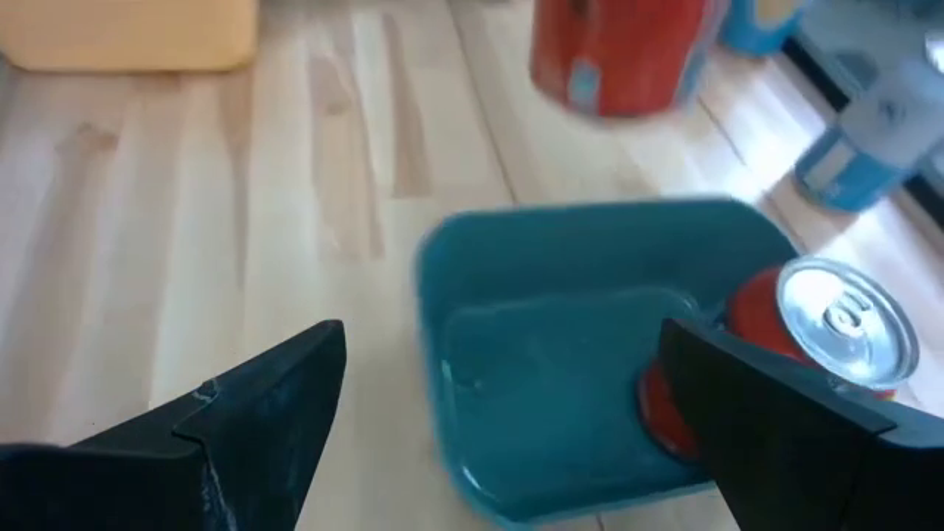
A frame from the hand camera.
viewer distance to the teal bin at 552,285 = 11.9 in
the teal bin at 552,285 horizontal side vs hand = right
